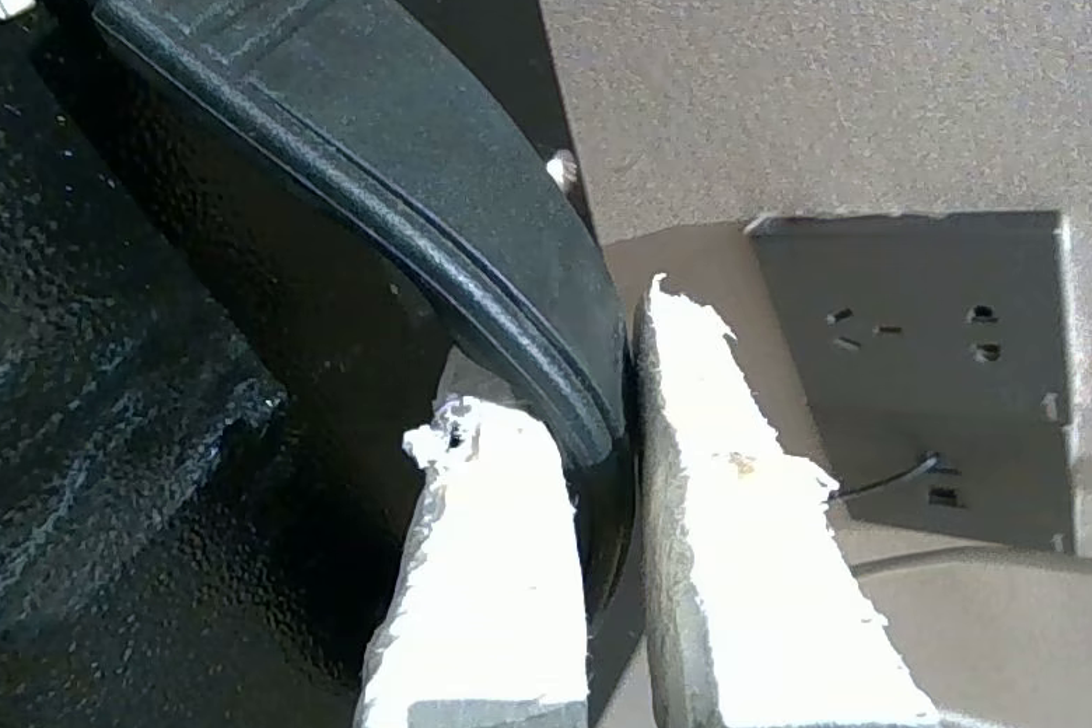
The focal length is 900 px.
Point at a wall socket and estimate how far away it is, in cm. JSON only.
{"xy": [921, 304], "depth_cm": 28.8}
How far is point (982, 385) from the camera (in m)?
0.301
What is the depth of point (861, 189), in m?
0.273
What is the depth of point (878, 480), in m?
0.370
